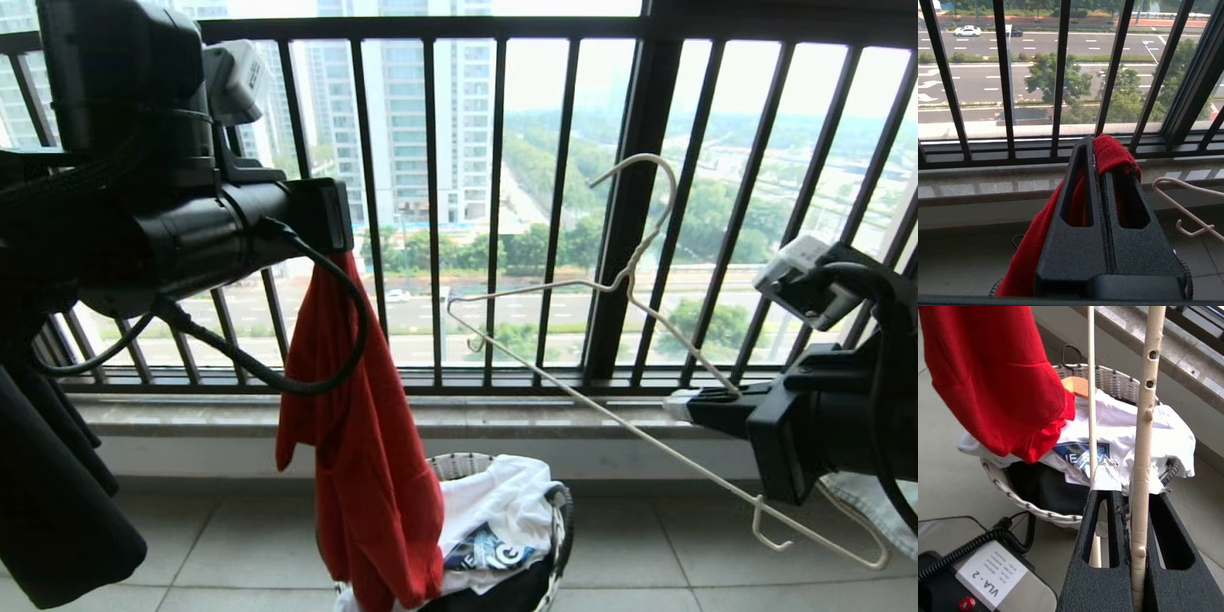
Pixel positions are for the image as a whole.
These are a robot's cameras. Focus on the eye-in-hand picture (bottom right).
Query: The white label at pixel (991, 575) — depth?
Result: Looks like 0.602 m.
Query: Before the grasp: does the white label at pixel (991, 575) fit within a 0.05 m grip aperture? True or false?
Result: False
